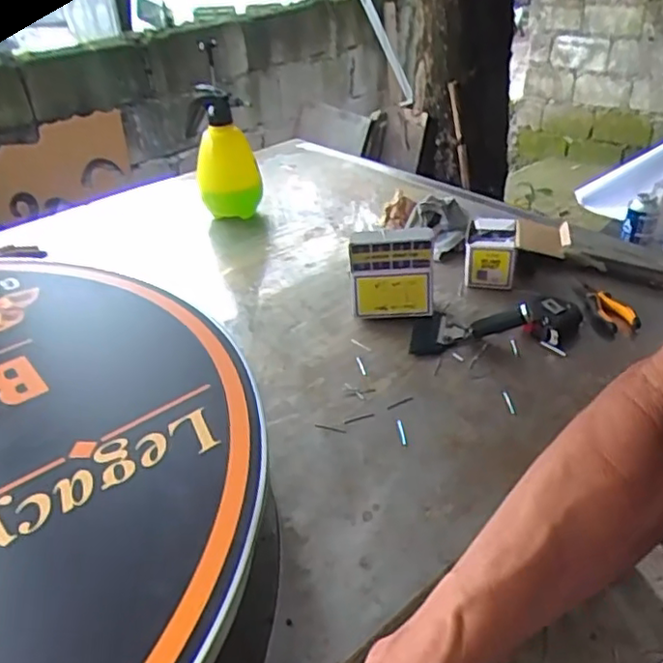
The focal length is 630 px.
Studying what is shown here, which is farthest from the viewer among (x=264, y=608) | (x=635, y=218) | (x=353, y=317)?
(x=635, y=218)

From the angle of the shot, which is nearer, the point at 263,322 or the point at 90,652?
the point at 90,652

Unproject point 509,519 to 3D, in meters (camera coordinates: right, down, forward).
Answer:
(0.101, 0.106, 0.358)

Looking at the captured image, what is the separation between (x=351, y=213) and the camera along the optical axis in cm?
141.6

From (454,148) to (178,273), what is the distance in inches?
50.86

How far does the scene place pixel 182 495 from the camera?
20.94 inches

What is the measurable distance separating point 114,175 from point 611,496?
207.7cm

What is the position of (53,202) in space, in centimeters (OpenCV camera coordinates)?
(-90.0, -41.8, 205.5)

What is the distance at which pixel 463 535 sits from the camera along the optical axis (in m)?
0.686

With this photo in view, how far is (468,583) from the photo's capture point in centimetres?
33.2

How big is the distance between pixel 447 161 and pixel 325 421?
1.756m

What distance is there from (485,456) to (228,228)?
31.16 inches

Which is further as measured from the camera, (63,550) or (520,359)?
(520,359)

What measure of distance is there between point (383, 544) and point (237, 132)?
0.918 metres

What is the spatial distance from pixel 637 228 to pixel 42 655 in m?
1.403

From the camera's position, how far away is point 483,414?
0.831 meters

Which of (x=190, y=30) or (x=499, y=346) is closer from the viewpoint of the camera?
(x=499, y=346)

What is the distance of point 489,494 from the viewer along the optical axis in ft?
2.395

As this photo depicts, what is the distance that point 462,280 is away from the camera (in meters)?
1.108

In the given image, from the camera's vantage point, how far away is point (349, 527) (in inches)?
27.08

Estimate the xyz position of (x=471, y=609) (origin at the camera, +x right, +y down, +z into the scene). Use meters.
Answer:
(0.071, 0.141, 0.322)

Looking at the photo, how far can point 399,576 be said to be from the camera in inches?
25.17

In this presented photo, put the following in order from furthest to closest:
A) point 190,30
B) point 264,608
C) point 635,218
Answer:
point 190,30 → point 635,218 → point 264,608
